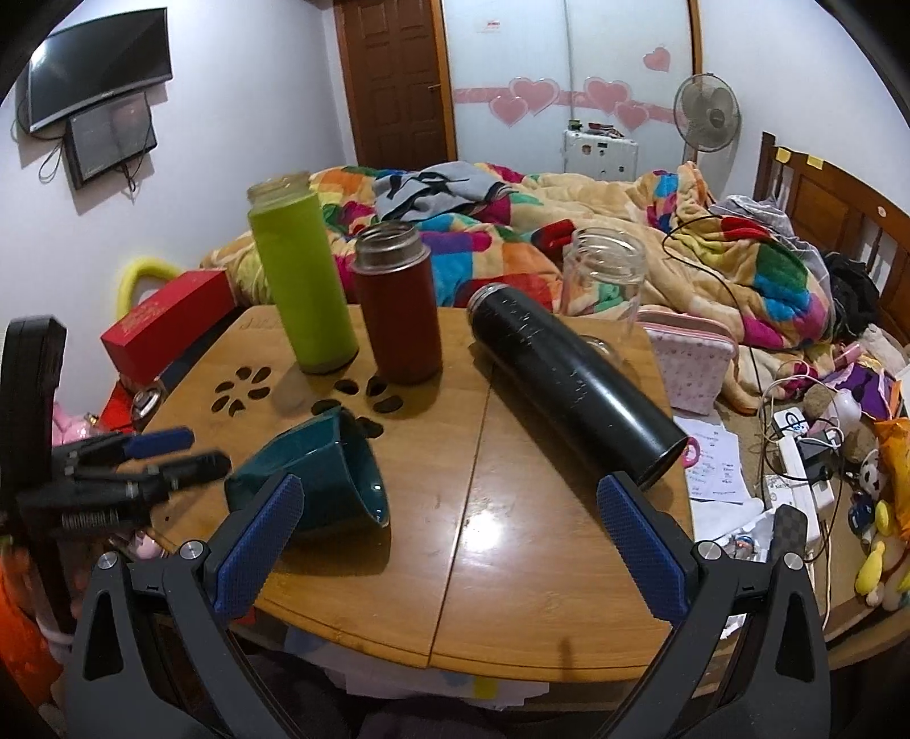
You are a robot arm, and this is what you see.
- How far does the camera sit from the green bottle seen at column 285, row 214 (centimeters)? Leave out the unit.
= 21.6
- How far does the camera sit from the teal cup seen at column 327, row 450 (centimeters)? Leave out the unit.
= 15.6
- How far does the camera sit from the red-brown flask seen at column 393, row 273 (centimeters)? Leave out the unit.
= 22.3
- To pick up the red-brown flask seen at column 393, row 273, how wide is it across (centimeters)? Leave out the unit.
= 5.4
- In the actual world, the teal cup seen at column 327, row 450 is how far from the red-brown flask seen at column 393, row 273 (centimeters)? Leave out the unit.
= 12.5
